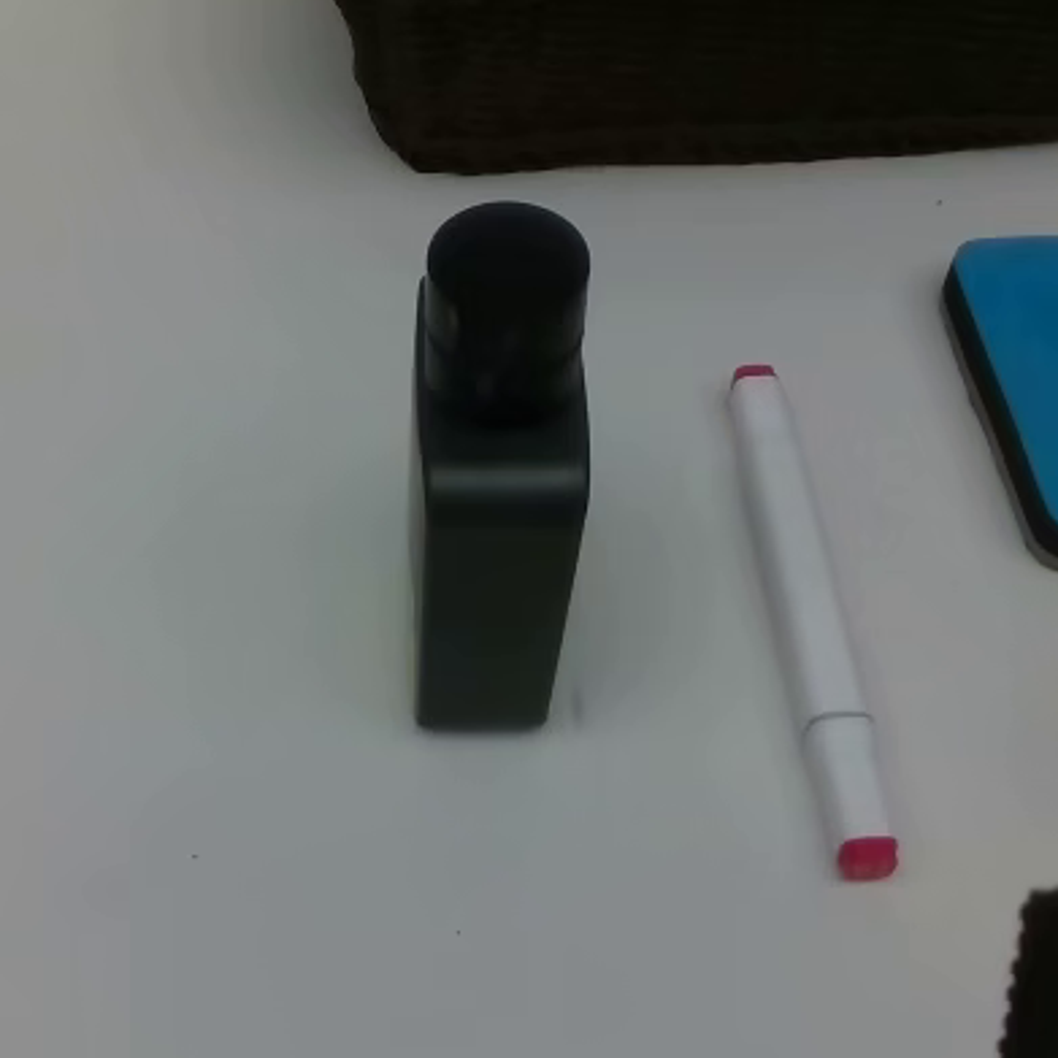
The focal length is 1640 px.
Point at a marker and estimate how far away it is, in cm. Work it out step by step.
Location: (810, 618)
Endpoints: (777, 633), (842, 616)
Size in the image = √((842 - 777)² + (633 - 616)²) = 67 px
Real size ≈ 1.7 cm
Distance = focal length × real size / size in the image = 1640 × 1.7 / 67 = 41.6 cm
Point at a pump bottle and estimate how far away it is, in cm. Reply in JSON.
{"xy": [499, 510], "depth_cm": 33.3}
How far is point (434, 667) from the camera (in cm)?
38.4
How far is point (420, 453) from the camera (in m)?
0.344
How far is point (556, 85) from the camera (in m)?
0.495
